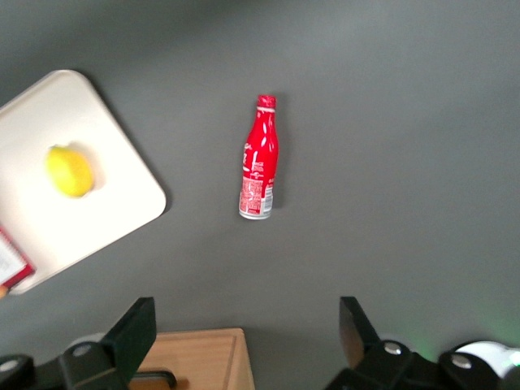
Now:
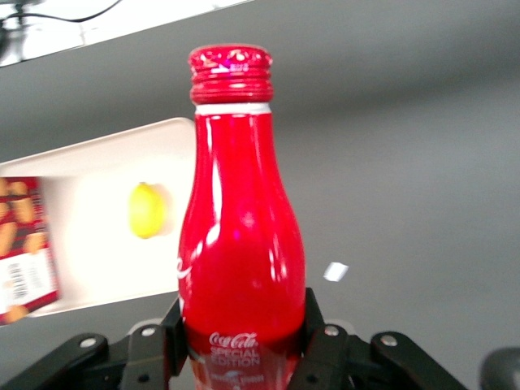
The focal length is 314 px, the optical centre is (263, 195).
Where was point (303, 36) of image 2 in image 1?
out of view
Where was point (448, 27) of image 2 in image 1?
out of view
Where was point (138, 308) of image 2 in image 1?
[105, 257]
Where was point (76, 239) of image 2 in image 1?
[23, 216]
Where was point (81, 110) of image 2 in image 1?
out of view
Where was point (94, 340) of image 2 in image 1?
on the gripper
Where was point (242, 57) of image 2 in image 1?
moved
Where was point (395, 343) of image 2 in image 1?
on the gripper
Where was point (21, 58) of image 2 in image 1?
out of view
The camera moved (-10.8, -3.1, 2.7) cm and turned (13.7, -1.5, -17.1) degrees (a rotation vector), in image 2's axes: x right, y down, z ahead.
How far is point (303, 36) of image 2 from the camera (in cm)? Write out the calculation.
Match in image 1: out of view, so can't triangulate
Depth by eye ≈ 46.4 cm
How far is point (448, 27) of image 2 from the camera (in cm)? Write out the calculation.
Match in image 1: out of view, so can't triangulate
Depth by eye ≈ 44.2 cm
